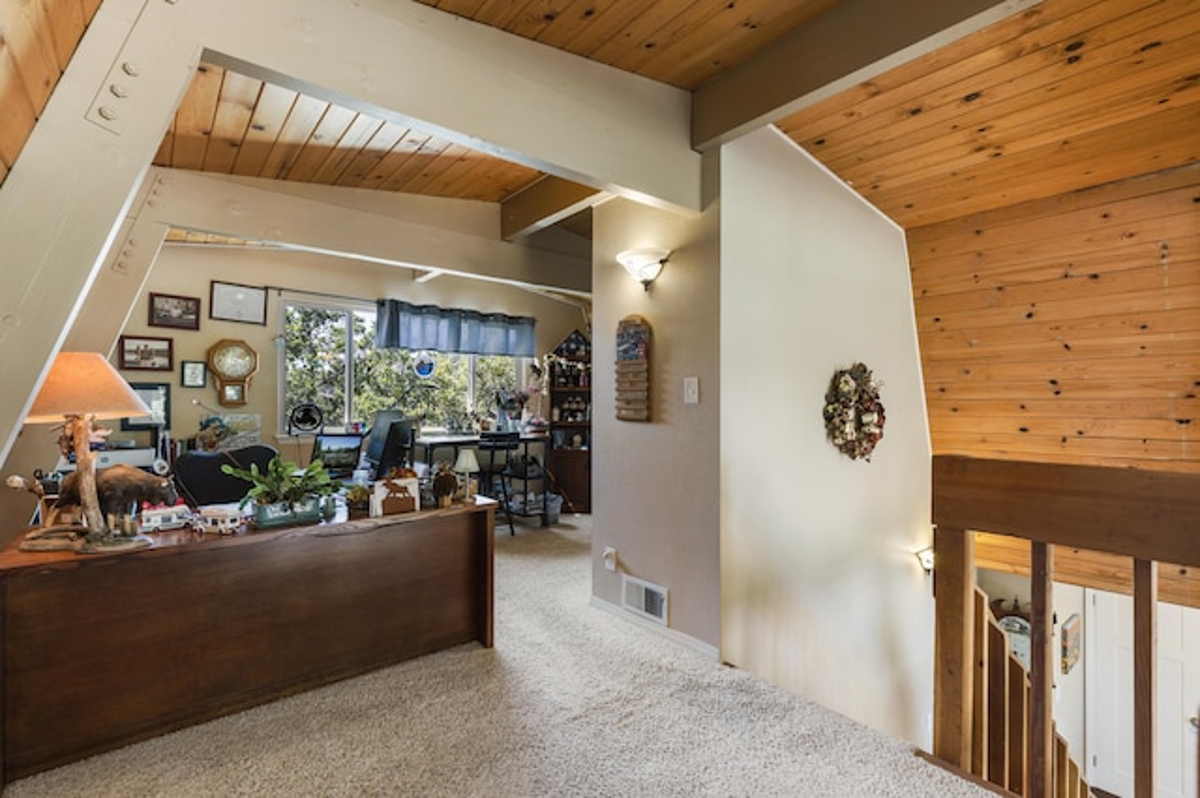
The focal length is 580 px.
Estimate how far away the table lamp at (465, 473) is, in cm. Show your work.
Edge pixels: (461, 447), (473, 496)
Actual span ≈ 35.2 cm
Apparent span = √((473 − 461)² + (496 − 447)²) = 50 px
Depth = focal length × actual span ÷ apparent span = 580 × 35.2 ÷ 50 = 408.3 cm
